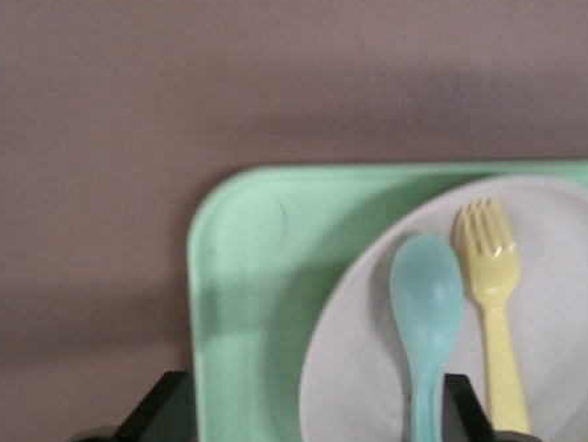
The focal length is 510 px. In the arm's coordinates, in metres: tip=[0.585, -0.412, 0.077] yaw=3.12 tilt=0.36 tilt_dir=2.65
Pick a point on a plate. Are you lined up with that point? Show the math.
Plate: pixel (579, 301)
Spot straight below the gripper: (270, 317)
Gap right in the picture ≈ 0.162 m
Gap up in the picture ≈ -0.009 m, after correcting for the viewing angle (in raw pixels, the point is above the landing spot)
Picture right, in the arm's axes = (cos(yaw), sin(yaw)) = (cos(3.12), sin(3.12)) = (-1.000, 0.022)
Picture up, in the arm's axes = (-sin(yaw), cos(yaw)) = (-0.022, -1.000)
Move = gap right × picture right + gap up × picture up = 0.162 × (-1.000, 0.022) + (-0.009) × (-0.022, -1.000) = (-0.162, 0.013) m
New position = tip + move = (0.585, -0.412) + (-0.162, 0.013) = (0.423, -0.399) m
Length of the move = √((-0.162)² + 0.013²) = 0.163 m
Lined up (within 0.02 m)? 0.163 ≥ 0.02, so no
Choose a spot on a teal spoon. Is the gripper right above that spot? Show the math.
Teal spoon: pixel (427, 290)
Spot straight below the gripper: (270, 317)
Gap right in the picture ≈ 0.068 m
Gap up in the picture ≈ 0.013 m
Picture right, in the arm's axes = (cos(yaw), sin(yaw)) = (cos(3.12), sin(3.12)) = (-1.000, 0.022)
Picture up, in the arm's axes = (-sin(yaw), cos(yaw)) = (-0.022, -1.000)
Move = gap right × picture right + gap up × picture up = 0.068 × (-1.000, 0.022) + 0.013 × (-0.022, -1.000) = (-0.068, -0.012) m
New position = tip + move = (0.585, -0.412) + (-0.068, -0.012) = (0.517, -0.424) m
Length of the move = √((-0.068)² + (-0.012)²) = 0.069 m
Lined up (within 0.02 m)? 0.069 ≥ 0.02, so no
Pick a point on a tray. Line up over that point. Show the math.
Tray: pixel (278, 233)
Spot straight below the gripper: (270, 317)
Gap right in the picture ≈ 0.005 m
Gap up in the picture ≈ 0.040 m
Picture right, in the arm's axes = (cos(yaw), sin(yaw)) = (cos(3.12), sin(3.12)) = (-1.000, 0.022)
Picture up, in the arm's axes = (-sin(yaw), cos(yaw)) = (-0.022, -1.000)
Move = gap right × picture right + gap up × picture up = 0.005 × (-1.000, 0.022) + 0.040 × (-0.022, -1.000) = (-0.006, -0.040) m
New position = tip + move = (0.585, -0.412) + (-0.006, -0.040) = (0.579, -0.452) m
Length of the move = √((-0.006)² + (-0.040)²) = 0.040 m
Lined up before the move (within 0.02 m)? 0.040 ≥ 0.02, so no
